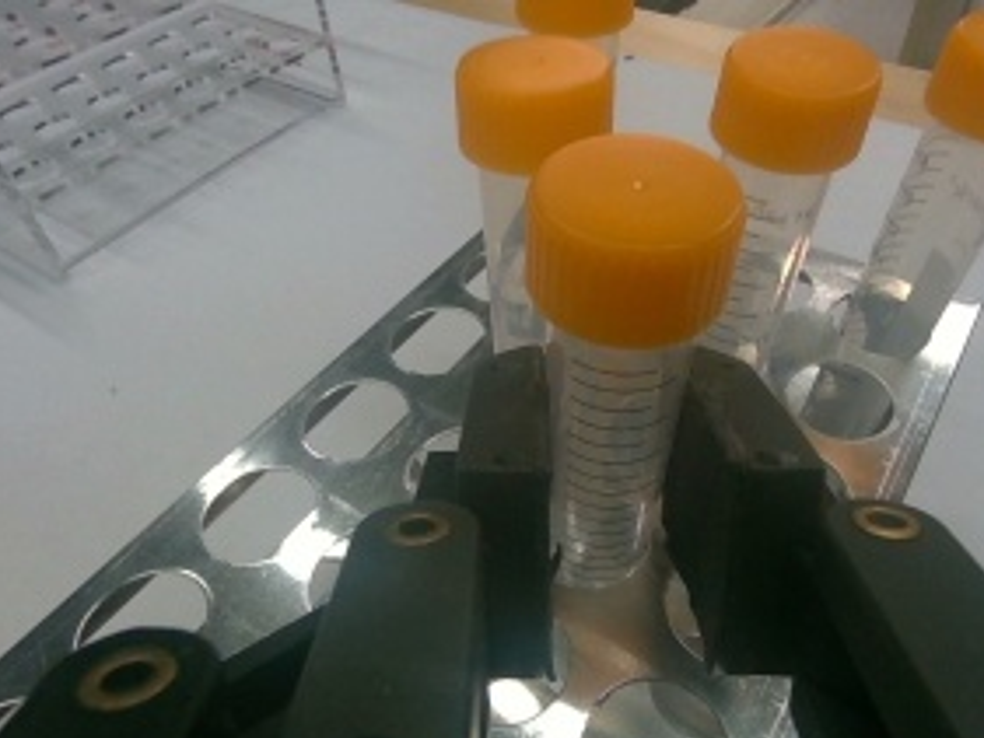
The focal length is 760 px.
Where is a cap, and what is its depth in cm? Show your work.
Position in the image: (796, 78)
Edge pixels: (719, 80), (868, 117)
Apparent size = sqrt((868 - 719)^2 + (117 - 80)^2) = 154 px
True size: about 2.0 cm
Distance = focal length * true size / apparent size = 760 * 2.0 / 154 = 9.9 cm
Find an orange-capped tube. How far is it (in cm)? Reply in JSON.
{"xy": [632, 197], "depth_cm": 6.7}
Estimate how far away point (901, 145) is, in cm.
32.2
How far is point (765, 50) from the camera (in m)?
0.101
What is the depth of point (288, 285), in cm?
27.6
